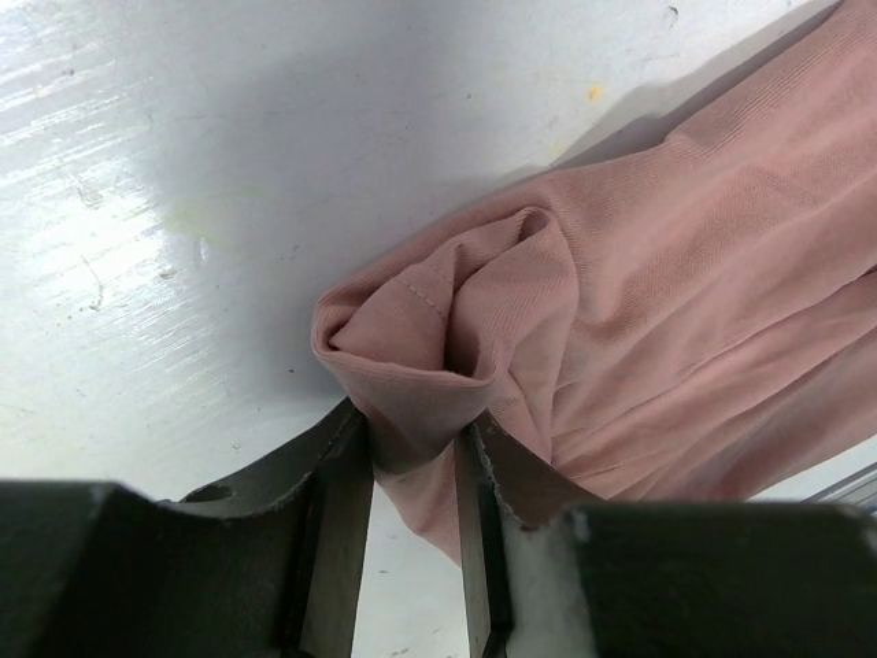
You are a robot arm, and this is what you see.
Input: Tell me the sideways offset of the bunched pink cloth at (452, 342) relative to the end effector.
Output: right 10 mm
